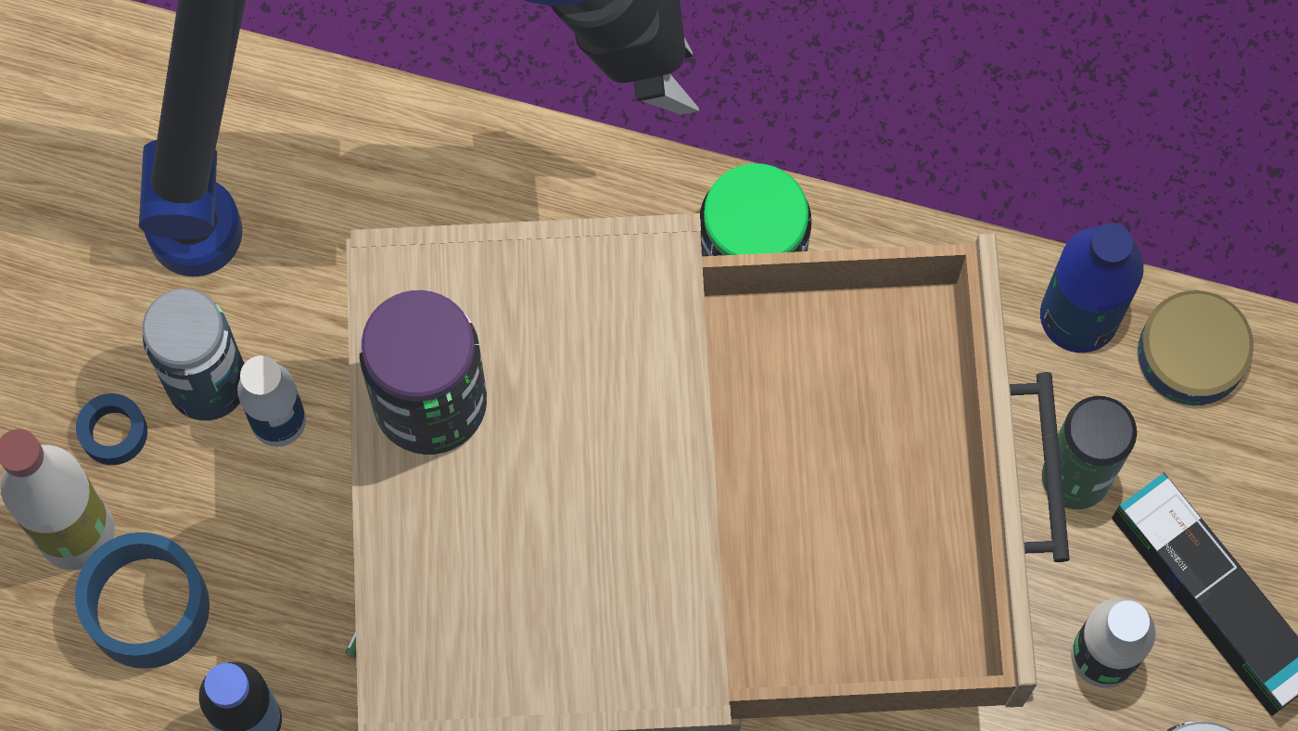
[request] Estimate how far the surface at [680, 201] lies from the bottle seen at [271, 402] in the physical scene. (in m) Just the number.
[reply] 0.38
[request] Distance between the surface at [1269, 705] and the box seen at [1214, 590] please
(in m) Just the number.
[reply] 0.10
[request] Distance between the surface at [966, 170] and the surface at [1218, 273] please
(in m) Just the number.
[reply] 0.29
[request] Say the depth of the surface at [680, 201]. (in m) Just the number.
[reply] 2.41
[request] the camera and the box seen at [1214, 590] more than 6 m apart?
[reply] Nope
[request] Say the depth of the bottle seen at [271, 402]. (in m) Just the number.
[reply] 2.26
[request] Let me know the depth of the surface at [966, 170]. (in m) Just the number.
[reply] 3.28
